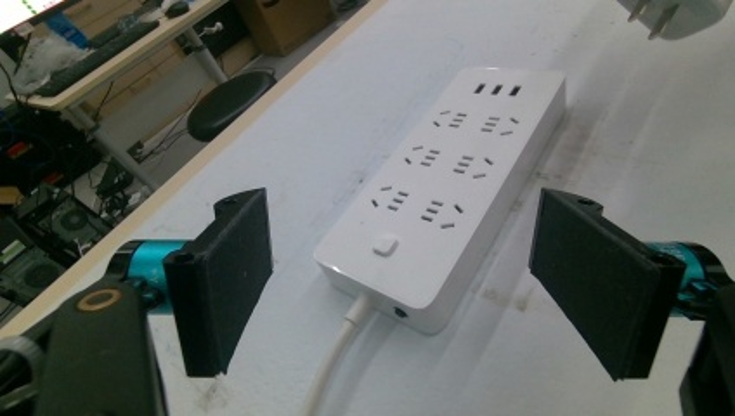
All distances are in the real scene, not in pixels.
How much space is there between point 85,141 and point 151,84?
82.8 centimetres

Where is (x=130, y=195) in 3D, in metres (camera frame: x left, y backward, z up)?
(1.144, -1.805, 0.064)

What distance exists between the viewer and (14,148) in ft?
6.372

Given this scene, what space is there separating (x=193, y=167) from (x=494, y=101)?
33.9cm

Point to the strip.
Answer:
(451, 186)

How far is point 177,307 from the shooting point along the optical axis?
0.233 feet

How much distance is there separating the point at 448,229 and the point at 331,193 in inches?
5.14

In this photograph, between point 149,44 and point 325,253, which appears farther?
point 149,44

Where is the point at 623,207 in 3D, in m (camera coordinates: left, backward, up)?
(-0.150, -0.219, 0.001)

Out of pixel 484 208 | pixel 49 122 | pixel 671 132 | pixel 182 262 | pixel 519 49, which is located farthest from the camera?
pixel 49 122

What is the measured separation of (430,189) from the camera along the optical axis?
23.9 centimetres

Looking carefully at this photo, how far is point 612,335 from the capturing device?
7.6cm

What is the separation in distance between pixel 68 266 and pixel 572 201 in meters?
1.553

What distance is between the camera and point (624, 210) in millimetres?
217

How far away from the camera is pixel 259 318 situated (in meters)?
0.254

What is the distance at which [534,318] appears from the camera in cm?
19.4

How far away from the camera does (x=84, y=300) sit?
0.207 feet

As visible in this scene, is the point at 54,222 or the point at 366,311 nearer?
the point at 366,311
